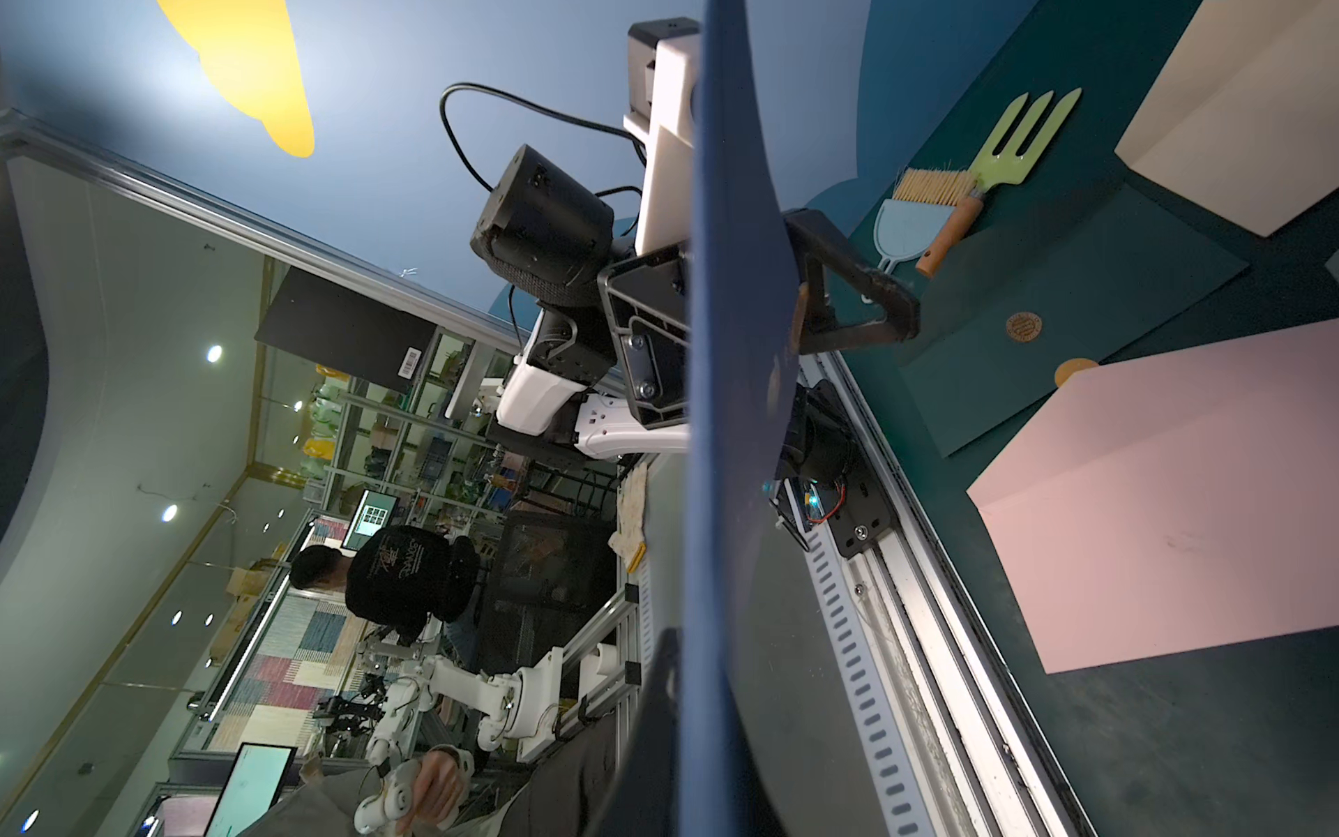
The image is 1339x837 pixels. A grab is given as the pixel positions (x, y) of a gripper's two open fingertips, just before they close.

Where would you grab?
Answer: [[1047, 380], [1098, 460]]

